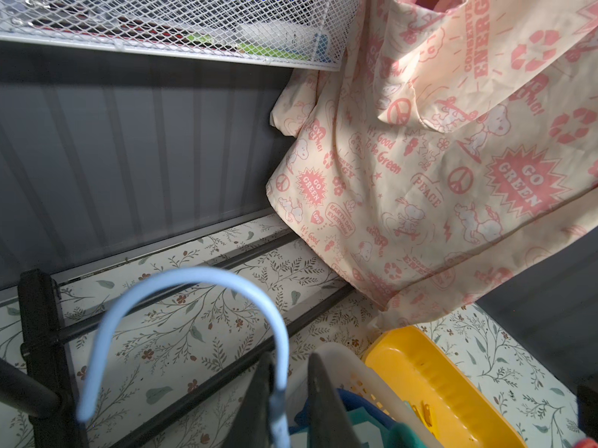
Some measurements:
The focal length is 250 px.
Could you estimate how far the spot at pixel (256, 221) is from the camera (millimetres)? No need to be exact.
about 601 mm
the spot at pixel (360, 273) further than 200 mm from cam
yes
What is the distance between the camera and the spot at pixel (508, 170) (millimetres)? No need to be exact.
about 279 mm
depth of the spot at pixel (34, 289)
[millimetres] No need to be exact.
about 336 mm
What's the camera's distance to the spot at pixel (481, 56) (millimetres)? No need to be exact.
about 235 mm
